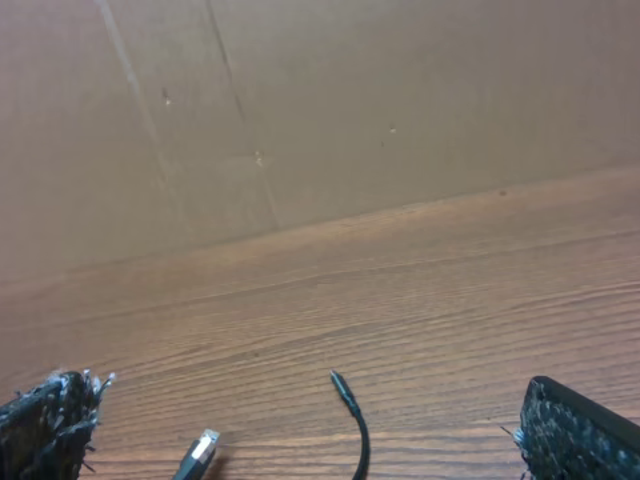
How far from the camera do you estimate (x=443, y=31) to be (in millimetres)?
518

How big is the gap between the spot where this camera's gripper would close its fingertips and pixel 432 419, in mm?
235

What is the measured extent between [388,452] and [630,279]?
0.257 metres

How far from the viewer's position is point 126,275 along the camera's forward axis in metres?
0.654

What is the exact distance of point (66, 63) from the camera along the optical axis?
0.582m

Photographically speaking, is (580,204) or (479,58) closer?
(580,204)

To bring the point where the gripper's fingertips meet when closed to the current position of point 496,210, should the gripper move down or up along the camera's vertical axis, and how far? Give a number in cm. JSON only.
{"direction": "up", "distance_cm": 7.1}

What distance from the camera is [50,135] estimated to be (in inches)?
24.81

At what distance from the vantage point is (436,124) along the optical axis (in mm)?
566

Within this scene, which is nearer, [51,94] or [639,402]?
[639,402]

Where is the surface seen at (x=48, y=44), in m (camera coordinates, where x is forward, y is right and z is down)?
(0.574, -0.367, -0.264)

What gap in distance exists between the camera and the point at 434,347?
0.357m

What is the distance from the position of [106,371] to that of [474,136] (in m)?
0.518

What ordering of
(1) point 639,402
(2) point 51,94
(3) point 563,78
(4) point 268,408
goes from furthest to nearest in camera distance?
(2) point 51,94 > (3) point 563,78 > (4) point 268,408 > (1) point 639,402

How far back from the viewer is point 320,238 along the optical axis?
59.2 centimetres

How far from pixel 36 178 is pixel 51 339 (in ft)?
0.901

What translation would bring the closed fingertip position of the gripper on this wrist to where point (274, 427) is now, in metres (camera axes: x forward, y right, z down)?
(0.231, -0.033, 0.107)

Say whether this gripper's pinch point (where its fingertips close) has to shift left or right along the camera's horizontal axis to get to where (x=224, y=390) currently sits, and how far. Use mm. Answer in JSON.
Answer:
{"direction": "left", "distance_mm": 81}

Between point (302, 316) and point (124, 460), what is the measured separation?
0.197m

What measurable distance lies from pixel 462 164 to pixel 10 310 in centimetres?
70.5

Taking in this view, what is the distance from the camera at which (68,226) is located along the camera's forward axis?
27.36 inches

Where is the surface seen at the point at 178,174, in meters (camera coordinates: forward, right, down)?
(0.635, -0.209, -0.097)

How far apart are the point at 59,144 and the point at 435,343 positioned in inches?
23.66

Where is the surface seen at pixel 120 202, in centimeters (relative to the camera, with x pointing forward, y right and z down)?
(66.5, -30.9, -5.9)

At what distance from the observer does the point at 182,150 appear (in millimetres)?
619

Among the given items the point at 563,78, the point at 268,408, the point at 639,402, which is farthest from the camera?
the point at 563,78
